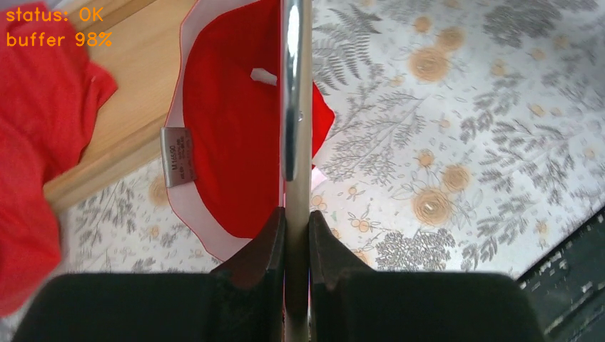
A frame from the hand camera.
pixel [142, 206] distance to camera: 0.393 metres
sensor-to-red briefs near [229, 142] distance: 0.189 metres
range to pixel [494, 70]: 0.357 metres
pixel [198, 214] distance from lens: 0.171 metres
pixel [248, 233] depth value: 0.182 metres
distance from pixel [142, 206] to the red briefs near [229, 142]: 0.268 metres
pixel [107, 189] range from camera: 0.405 metres
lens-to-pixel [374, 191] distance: 0.352 metres
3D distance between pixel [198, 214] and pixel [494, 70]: 0.368 metres
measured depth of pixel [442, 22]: 0.378 metres
